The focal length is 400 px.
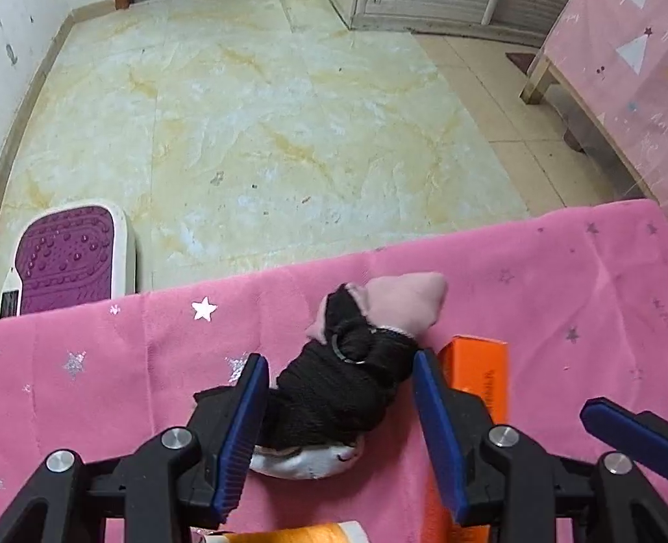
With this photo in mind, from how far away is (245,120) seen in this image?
4.178 feet

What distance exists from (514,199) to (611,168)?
0.510 meters

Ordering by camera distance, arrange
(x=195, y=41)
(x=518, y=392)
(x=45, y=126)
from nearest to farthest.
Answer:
(x=518, y=392) < (x=45, y=126) < (x=195, y=41)

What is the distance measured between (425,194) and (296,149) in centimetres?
43.4

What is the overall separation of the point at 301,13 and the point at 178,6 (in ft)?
2.230

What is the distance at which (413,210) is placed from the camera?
3.849 feet

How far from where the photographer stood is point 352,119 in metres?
1.331

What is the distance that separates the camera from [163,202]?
108.5cm

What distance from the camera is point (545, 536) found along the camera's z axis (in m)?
0.049

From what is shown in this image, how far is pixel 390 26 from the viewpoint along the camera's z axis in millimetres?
1663

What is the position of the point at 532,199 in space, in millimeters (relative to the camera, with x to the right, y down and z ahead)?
(700, -251, 1268)

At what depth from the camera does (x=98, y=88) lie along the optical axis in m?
1.303

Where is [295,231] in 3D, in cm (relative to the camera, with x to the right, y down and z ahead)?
(-10.7, -10.9, 109.0)

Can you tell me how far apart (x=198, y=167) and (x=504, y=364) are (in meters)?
1.177

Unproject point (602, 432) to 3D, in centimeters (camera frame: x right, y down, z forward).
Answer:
(10.5, 6.4, 12.1)

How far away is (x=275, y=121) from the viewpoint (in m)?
1.287

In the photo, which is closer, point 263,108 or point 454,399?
point 454,399

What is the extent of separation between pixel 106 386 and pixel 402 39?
1.956 meters

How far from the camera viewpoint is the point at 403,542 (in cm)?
13.1

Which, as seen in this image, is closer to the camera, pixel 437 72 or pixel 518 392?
pixel 518 392

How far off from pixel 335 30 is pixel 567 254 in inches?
71.29

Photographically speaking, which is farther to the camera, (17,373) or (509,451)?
(17,373)

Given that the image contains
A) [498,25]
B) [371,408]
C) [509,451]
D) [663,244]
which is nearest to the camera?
[509,451]
